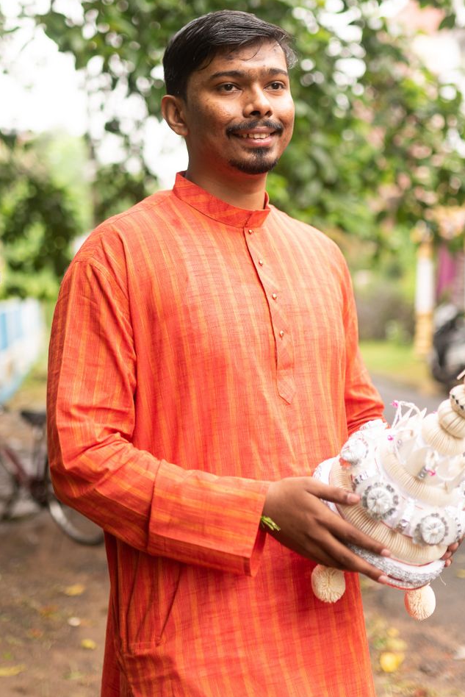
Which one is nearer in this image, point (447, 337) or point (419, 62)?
point (419, 62)

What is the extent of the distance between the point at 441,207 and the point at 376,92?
84 cm

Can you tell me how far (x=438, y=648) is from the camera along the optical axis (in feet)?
15.6

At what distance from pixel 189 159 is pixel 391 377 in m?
15.0

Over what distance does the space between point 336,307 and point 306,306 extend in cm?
10

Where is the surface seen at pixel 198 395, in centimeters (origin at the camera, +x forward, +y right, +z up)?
(172, -6, -8)

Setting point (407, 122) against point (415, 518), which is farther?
point (407, 122)

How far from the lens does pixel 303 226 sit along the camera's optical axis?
82.3 inches

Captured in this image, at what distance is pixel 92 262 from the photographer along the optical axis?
1728 mm

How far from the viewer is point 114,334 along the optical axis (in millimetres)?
1689

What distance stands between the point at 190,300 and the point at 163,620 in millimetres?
563

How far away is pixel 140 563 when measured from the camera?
1.72 meters

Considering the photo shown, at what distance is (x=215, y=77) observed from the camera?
1798 millimetres

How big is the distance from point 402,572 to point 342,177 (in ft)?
12.5

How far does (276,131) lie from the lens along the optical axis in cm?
180

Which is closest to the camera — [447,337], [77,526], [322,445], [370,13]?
[322,445]

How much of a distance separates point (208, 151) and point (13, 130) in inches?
198

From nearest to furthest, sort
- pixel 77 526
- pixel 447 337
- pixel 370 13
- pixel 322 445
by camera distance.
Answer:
pixel 322 445, pixel 370 13, pixel 77 526, pixel 447 337

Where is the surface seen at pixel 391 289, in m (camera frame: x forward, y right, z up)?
(23.92, 4.01, 1.50)

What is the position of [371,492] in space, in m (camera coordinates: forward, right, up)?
(1.54, 0.22, -0.23)

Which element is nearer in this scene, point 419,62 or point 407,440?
point 407,440

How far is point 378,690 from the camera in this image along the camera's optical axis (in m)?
4.21

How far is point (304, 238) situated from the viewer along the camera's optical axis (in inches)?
79.5
